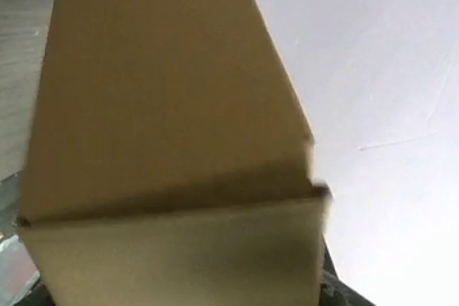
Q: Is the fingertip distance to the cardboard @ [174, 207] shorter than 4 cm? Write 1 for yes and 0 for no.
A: 0
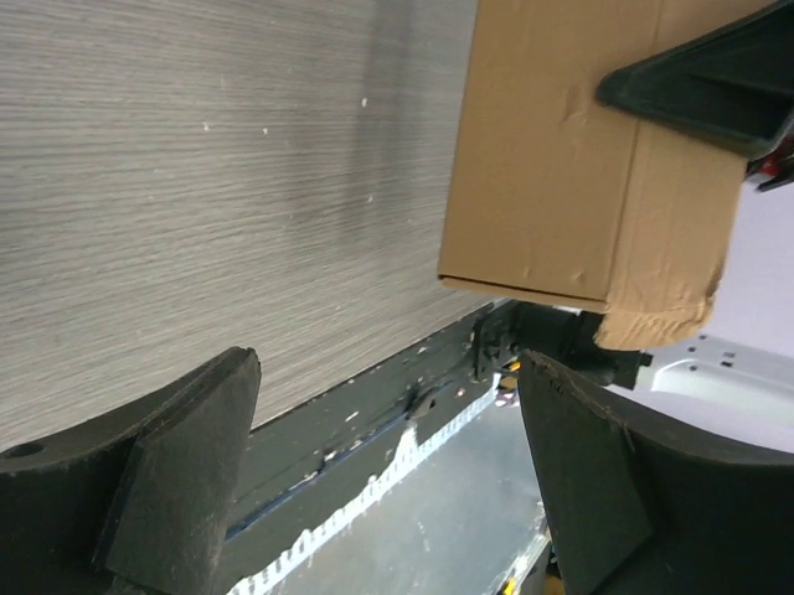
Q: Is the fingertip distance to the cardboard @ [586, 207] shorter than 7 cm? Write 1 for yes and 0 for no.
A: 0
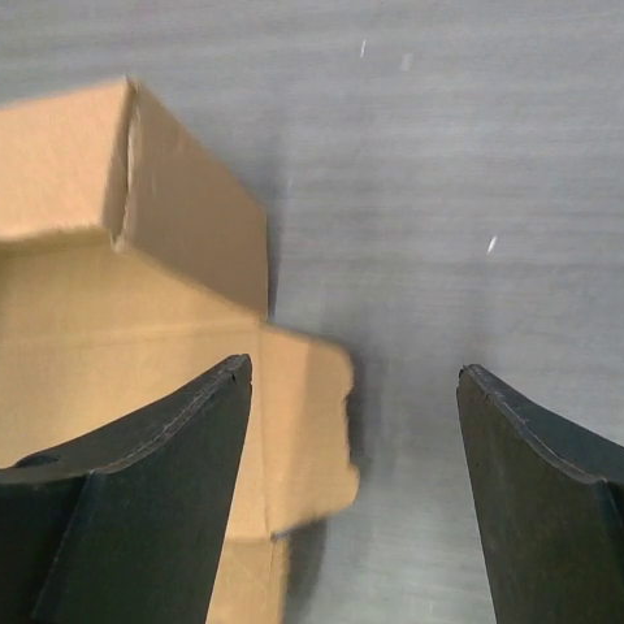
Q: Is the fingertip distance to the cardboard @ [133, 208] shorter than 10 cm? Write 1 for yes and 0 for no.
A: 1
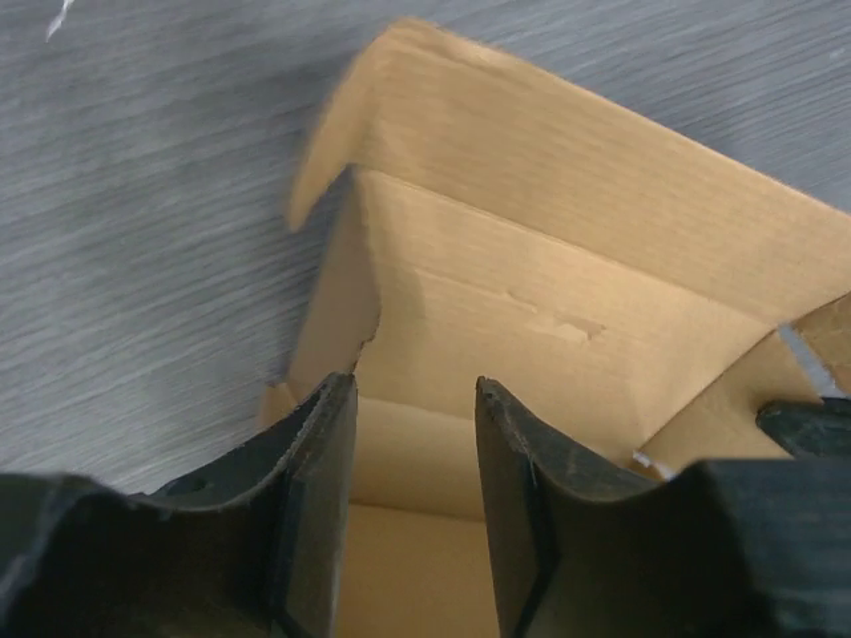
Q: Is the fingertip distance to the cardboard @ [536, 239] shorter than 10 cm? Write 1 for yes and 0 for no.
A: 1
